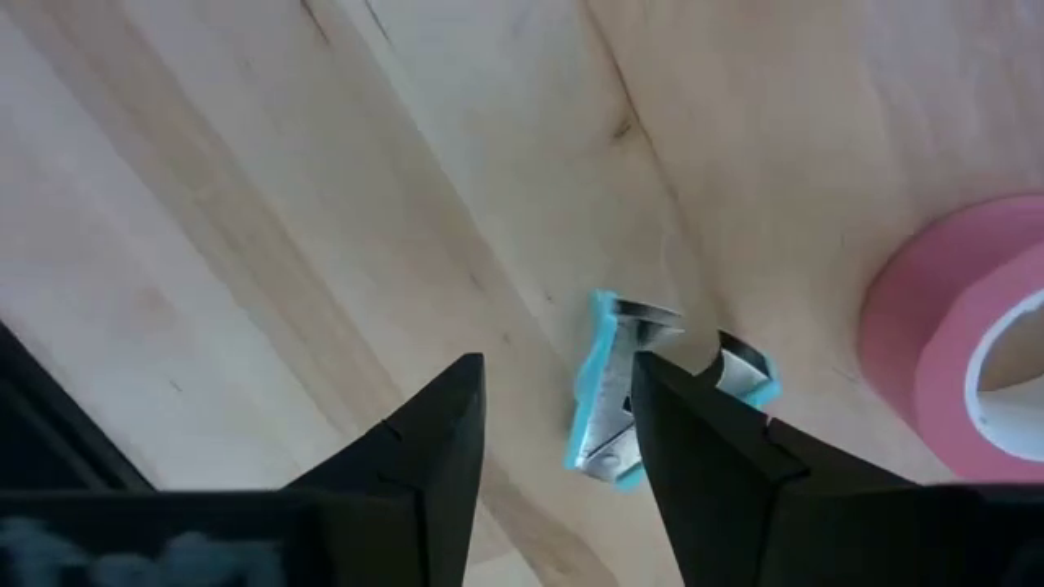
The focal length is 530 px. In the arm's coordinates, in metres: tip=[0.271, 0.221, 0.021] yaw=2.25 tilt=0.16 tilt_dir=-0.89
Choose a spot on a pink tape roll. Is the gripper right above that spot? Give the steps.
Pink tape roll: at (963, 375)
Where the gripper would land: (578, 326)
Error right in the image ≈ 0.076 m
Error up in the image ≈ 0.005 m (as if seen from straight overhead; perspective puts the point's pixel below the landing spot)
Image right, in the arm's axes = (cos(yaw), sin(yaw)) = (cos(2.25), sin(2.25)) = (-0.628, 0.778)
Image up, in the arm's axes = (-sin(yaw), cos(yaw)) = (-0.778, -0.628)
Move = error right × image right + error up × image up = 0.076 × (-0.628, 0.778) + 0.005 × (-0.778, -0.628) = (-0.052, 0.056) m
New position = tip + move = (0.271, 0.221) + (-0.052, 0.056) = (0.219, 0.277) m
Length of the move = √((-0.052)² + 0.056²) = 0.076 m
Lined up (within 0.02 m)? 0.076 ≥ 0.02, so no
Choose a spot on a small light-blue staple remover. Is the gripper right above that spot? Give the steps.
Small light-blue staple remover: at (607, 400)
Where the gripper would land: (578, 326)
Error right in the image ≈ 0.008 m
Error up in the image ≈ -0.018 m
Image right, in the arm's axes = (cos(yaw), sin(yaw)) = (cos(2.25), sin(2.25)) = (-0.628, 0.778)
Image up, in the arm's axes = (-sin(yaw), cos(yaw)) = (-0.778, -0.628)
Move = error right × image right + error up × image up = 0.008 × (-0.628, 0.778) + (-0.018) × (-0.778, -0.628) = (0.009, 0.018) m
New position = tip + move = (0.271, 0.221) + (0.009, 0.018) = (0.280, 0.239) m
Length of the move = √(0.009² + 0.018²) = 0.02012 m
Lined up (within 0.02 m)? 0.02012 ≥ 0.02, so no
